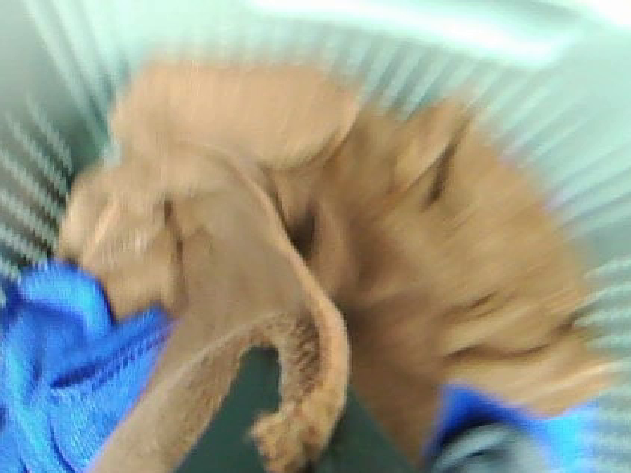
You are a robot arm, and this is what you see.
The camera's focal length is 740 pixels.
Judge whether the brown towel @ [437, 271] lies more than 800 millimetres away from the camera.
no
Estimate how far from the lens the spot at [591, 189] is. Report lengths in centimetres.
32.7 centimetres
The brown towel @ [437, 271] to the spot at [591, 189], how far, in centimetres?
7.5 centimetres
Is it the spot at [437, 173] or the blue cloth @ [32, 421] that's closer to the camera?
the blue cloth @ [32, 421]
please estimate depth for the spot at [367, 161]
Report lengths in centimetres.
32.7 centimetres
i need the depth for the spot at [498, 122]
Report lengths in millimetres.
315 millimetres
